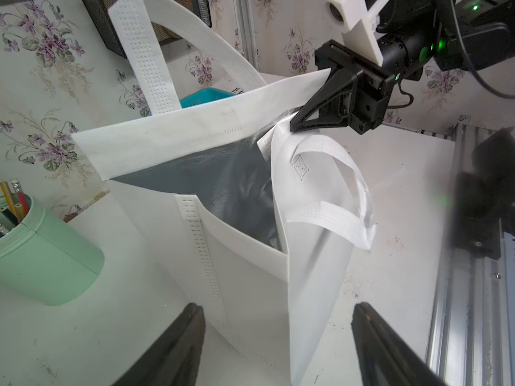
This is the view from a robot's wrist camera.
How far away along the pointing direction is the green pen cup from the gripper fingertips? No need to be exact.
18 cm
Work out how far left or right the green pen cup is from the claw. No need to be exact.
left by 35 cm
